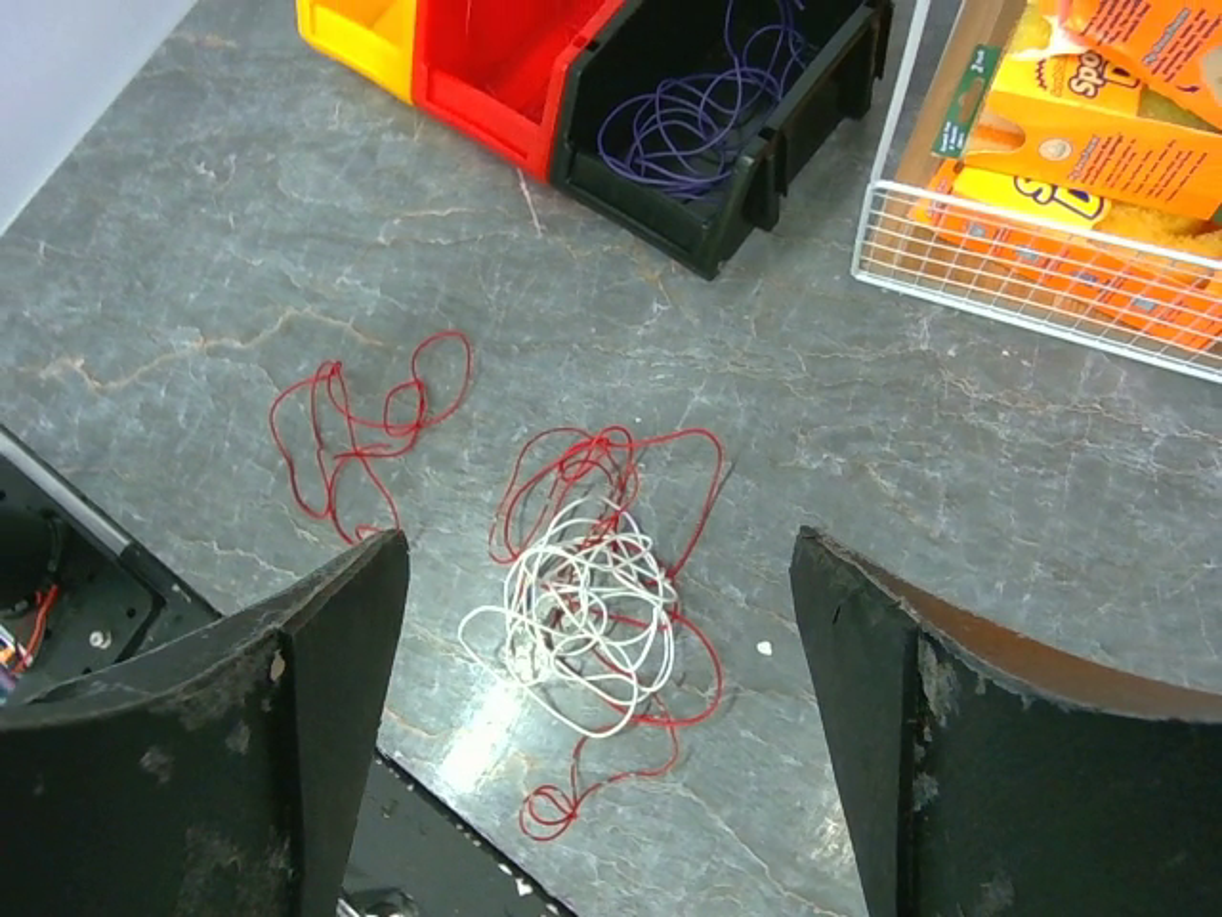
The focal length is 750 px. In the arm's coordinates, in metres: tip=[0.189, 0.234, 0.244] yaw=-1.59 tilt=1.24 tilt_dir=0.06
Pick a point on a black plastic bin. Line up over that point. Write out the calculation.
Black plastic bin: at (659, 39)
Spot straight below the gripper: (707, 653)
Offset right in the picture ~ -0.001 m
Offset up in the picture ~ 0.333 m
Picture right, in the arm's axes = (cos(yaw), sin(yaw)) = (cos(-1.59), sin(-1.59)) = (-0.019, -1.000)
Picture up, in the arm's axes = (-sin(yaw), cos(yaw)) = (1.000, -0.019)
Move = offset right * picture right + offset up * picture up = -0.001 * (-0.019, -1.000) + 0.333 * (1.000, -0.019) = (0.333, -0.005) m
New position = tip + move = (0.189, 0.234) + (0.333, -0.005) = (0.522, 0.229) m
Distance to move = sqrt(0.333**2 + (-0.005)**2) = 0.333 m
Lined up already (within 0.02 m)? 0.333 >= 0.02, so no
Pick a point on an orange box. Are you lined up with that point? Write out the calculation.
Orange box: at (1165, 297)
Spot straight below the gripper: (707, 653)
Offset right in the picture ~ 0.213 m
Offset up in the picture ~ 0.140 m
Picture right, in the arm's axes = (cos(yaw), sin(yaw)) = (cos(-1.59), sin(-1.59)) = (-0.019, -1.000)
Picture up, in the arm's axes = (-sin(yaw), cos(yaw)) = (1.000, -0.019)
Move = offset right * picture right + offset up * picture up = 0.213 * (-0.019, -1.000) + 0.140 * (1.000, -0.019) = (0.136, -0.216) m
New position = tip + move = (0.189, 0.234) + (0.136, -0.216) = (0.325, 0.018) m
Distance to move = sqrt(0.136**2 + (-0.216)**2) = 0.255 m
Lined up (within 0.02 m)? 0.255 >= 0.02, so no
